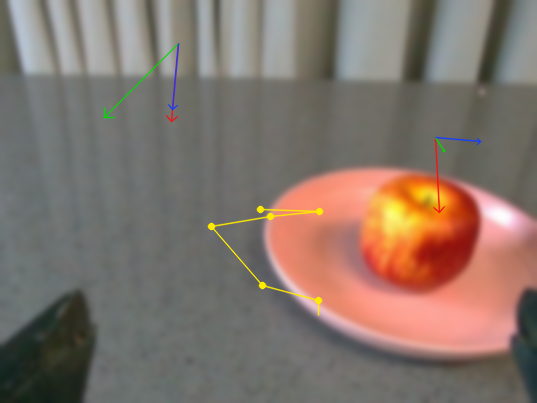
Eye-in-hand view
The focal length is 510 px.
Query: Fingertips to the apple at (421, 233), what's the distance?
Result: roughly 0.210 m
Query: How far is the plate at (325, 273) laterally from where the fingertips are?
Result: 0.043 m to the right
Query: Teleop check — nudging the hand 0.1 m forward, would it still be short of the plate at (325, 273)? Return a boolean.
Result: true
